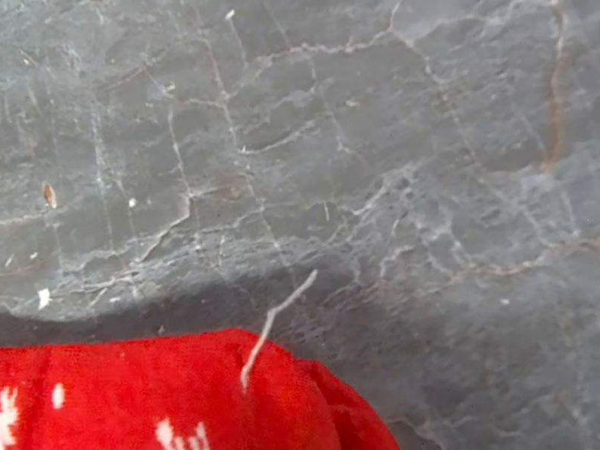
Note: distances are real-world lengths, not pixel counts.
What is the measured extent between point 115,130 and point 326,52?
56 mm

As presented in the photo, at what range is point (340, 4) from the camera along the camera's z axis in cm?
12.3

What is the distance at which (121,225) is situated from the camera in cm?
12.3

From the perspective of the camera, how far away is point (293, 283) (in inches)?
4.39

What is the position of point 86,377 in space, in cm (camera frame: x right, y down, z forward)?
(-4.1, 2.7, 9.2)

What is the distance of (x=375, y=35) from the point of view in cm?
12.0

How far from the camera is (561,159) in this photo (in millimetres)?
106

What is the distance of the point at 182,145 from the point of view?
12.4 centimetres

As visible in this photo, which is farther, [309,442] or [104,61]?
[104,61]

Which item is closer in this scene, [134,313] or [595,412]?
[595,412]

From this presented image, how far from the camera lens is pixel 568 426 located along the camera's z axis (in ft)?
0.313

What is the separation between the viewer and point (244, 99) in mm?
123

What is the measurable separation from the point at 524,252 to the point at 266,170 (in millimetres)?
57

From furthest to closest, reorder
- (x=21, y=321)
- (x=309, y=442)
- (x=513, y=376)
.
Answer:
(x=21, y=321)
(x=513, y=376)
(x=309, y=442)

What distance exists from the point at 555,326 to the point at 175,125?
0.307 feet

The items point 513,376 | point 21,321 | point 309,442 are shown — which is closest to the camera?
point 309,442

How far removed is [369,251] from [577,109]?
1.90 inches

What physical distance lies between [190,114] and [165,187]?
0.059ft

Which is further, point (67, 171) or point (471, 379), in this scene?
point (67, 171)

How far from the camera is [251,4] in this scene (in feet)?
0.421

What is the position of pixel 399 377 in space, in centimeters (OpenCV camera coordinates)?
(2.0, 2.9, 10.3)

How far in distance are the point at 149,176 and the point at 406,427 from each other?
8.1 cm

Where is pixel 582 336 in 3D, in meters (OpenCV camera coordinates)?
(0.053, 0.020, 0.098)
